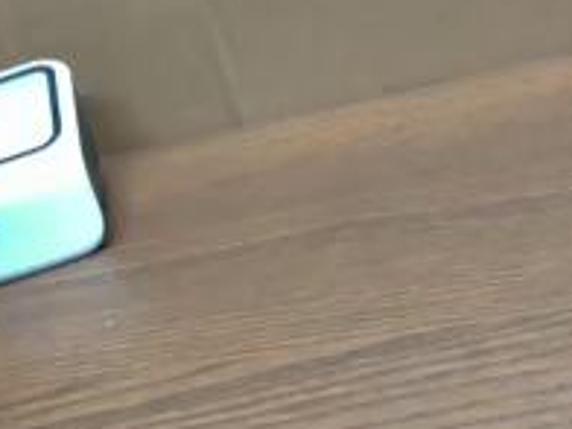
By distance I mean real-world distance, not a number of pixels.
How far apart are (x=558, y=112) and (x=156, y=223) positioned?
24.4 cm

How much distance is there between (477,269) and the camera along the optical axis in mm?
442

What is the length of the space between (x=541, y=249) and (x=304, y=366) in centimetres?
12.2

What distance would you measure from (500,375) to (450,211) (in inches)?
5.01

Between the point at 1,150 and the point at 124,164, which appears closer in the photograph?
the point at 1,150

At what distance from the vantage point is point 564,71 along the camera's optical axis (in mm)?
593

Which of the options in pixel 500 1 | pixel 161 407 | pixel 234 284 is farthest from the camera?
pixel 500 1

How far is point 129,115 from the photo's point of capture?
0.669 m

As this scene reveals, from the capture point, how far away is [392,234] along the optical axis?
1.604 feet

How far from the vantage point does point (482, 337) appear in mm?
401

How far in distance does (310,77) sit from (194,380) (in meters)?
0.272

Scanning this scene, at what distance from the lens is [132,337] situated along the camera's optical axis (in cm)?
47.1

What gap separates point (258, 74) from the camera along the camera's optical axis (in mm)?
640

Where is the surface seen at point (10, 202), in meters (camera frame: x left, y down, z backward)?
(0.157, -0.007, -0.531)

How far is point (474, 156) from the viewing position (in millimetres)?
534

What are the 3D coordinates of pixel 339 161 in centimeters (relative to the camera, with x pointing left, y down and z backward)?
(-3.2, -3.2, -57.2)

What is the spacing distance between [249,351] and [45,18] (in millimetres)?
317

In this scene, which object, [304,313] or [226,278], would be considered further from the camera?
[226,278]

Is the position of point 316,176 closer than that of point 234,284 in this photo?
No

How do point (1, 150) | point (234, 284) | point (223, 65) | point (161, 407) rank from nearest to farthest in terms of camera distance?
1. point (161, 407)
2. point (234, 284)
3. point (1, 150)
4. point (223, 65)

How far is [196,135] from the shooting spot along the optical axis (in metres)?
0.671

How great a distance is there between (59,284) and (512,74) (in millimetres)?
311

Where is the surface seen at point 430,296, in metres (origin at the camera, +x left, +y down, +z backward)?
(-0.064, 0.036, -0.434)
